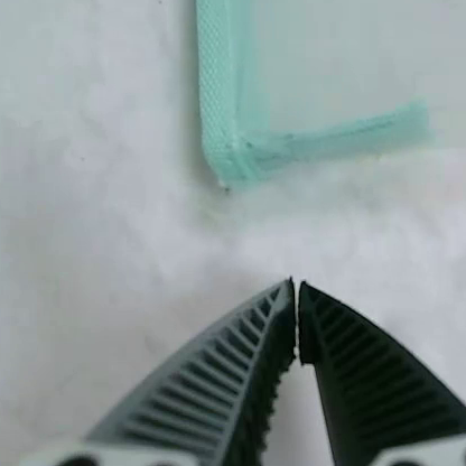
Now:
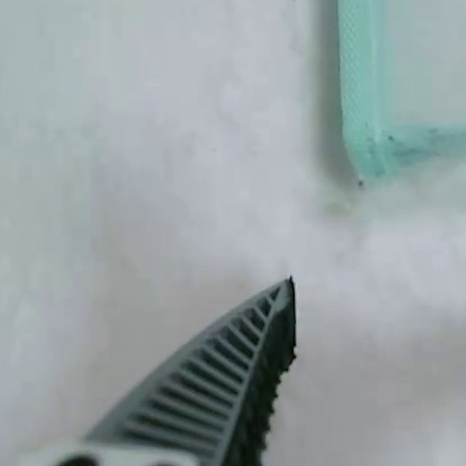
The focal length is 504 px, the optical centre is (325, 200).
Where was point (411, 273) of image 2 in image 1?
[282, 276]
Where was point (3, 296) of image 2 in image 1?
out of view
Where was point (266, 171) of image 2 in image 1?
[134, 178]
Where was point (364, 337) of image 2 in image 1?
hidden
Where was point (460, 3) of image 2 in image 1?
[325, 6]
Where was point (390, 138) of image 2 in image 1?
[248, 144]
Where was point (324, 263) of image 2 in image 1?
[196, 271]
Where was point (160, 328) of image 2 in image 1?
[26, 349]
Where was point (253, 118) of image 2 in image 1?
[121, 123]
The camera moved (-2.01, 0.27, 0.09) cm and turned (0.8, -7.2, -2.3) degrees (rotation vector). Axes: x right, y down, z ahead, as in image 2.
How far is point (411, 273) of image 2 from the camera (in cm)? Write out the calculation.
In image 1: (282, 276)
Lens distortion: small
Without the rotation = (282, 276) rotated by (-0.8, 7.2, 2.3) degrees = (342, 282)
Shift in x = 342 - 411 = -69 px
Pixels from centre = 342 - 325 = 17 px
Depth = (focal length * move right - pixels from centre * move ahead) / shift = (504 * (-2.01) - 17 * 0.09) / (-69) = (-1013.04 - 1.53) / (-69) = -1014.57 / (-69) = 14.7 cm
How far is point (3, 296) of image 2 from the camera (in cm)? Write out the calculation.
In image 1: out of view, so can't triangulate
Depth by eye: about 18.7 cm
